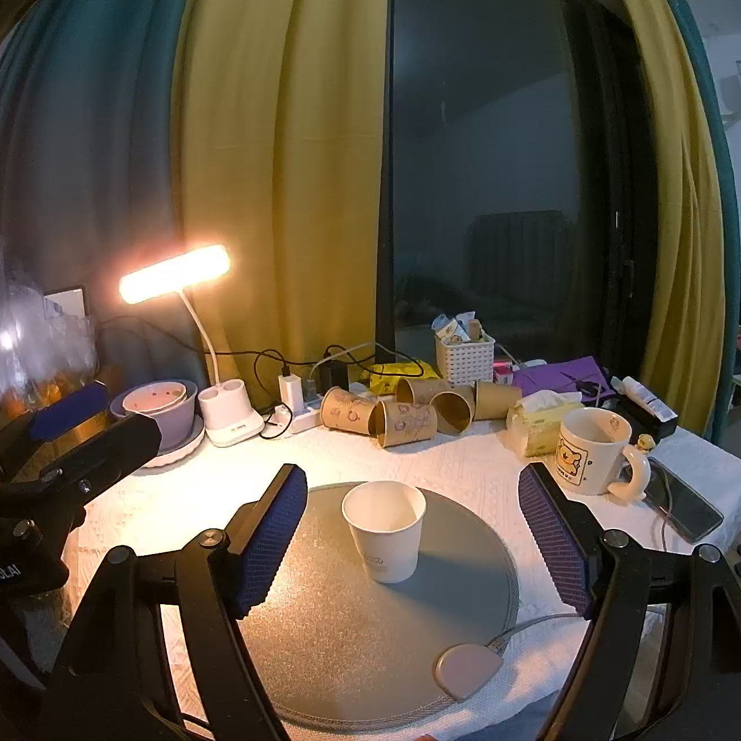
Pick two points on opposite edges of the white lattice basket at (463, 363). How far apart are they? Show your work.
Real size ≈ 10.8 cm
Edge pixels: (437, 362), (493, 358)
Size in pixels = √((493 - 437)² + (362 - 358)²) = 56 px
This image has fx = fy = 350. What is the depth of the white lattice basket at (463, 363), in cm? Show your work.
Distance from the camera = focal length · real size / size in pixels = 350 · 10.8 / 56 = 67.5 cm
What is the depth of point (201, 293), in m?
0.477
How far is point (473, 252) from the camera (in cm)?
89.4
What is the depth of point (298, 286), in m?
0.562
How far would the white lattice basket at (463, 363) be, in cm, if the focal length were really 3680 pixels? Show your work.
Distance from the camera = focal length · real size / size in pixels = 3680 · 10.8 / 56 = 709.7 cm
